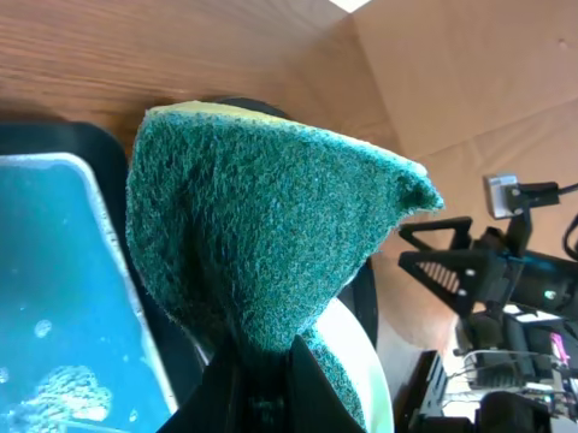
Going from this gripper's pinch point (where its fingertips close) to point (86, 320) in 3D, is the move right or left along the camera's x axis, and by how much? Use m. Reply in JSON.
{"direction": "left", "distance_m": 0.118}

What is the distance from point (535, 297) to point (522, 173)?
0.607m

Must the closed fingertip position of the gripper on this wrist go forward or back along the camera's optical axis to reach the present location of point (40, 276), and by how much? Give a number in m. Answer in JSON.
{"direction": "forward", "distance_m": 0.124}

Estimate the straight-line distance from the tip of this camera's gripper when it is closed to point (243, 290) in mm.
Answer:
22

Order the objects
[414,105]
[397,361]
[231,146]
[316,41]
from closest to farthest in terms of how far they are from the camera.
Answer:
[231,146], [397,361], [316,41], [414,105]

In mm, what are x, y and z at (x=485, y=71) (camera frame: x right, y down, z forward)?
(432, -320, 886)

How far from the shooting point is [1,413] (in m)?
0.186

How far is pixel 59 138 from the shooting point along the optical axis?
23.7cm

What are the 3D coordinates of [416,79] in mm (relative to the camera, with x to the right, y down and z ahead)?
(300, -325, 947)

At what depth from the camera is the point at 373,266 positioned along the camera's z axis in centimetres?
63.0

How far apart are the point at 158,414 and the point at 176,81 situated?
0.297 meters

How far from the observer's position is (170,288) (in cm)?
9.0

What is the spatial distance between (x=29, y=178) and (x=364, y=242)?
22.5cm

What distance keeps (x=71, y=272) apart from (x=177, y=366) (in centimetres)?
9.4

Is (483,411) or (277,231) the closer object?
(277,231)

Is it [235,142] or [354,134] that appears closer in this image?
[235,142]

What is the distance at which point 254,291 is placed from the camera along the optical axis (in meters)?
0.083

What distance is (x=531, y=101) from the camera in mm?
864

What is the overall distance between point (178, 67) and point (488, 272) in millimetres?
350

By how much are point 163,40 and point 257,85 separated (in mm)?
153

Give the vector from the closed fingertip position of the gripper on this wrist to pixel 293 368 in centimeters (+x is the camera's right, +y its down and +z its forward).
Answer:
(0.8, -0.5, -2.0)

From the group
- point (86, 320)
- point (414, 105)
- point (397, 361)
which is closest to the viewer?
point (86, 320)

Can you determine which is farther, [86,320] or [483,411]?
[483,411]

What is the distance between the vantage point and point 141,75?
34.5 centimetres

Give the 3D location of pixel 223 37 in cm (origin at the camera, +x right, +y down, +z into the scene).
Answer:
(-8.2, -22.1, 47.7)

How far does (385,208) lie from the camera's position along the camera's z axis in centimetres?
9.2

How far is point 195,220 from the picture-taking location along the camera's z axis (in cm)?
8.5
